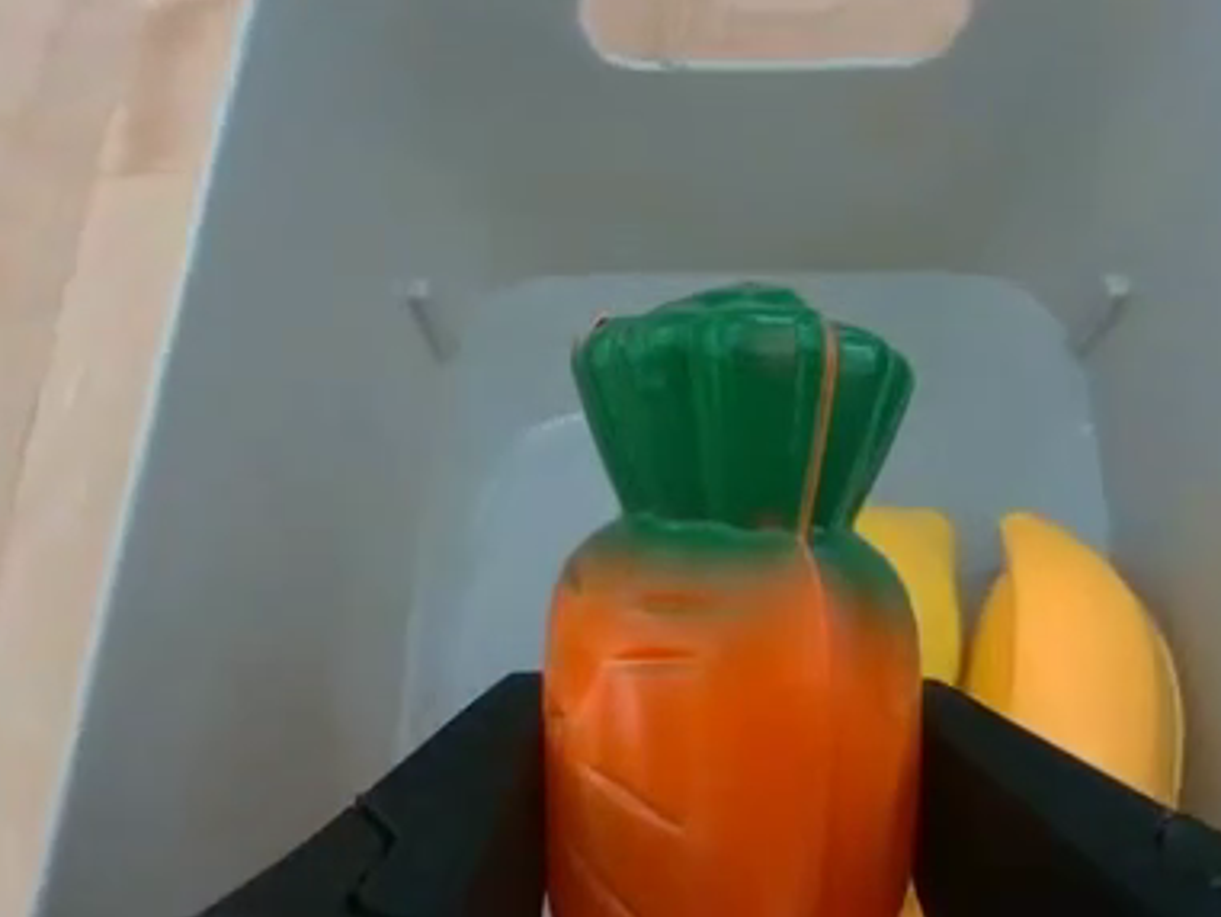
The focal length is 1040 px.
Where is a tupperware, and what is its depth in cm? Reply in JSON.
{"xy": [286, 351], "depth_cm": 15.1}
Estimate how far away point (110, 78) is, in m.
0.244
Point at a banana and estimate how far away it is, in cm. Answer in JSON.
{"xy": [1088, 649], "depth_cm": 14.7}
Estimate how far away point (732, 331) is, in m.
0.090
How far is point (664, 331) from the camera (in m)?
0.092
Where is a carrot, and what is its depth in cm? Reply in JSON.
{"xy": [735, 809], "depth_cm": 8.5}
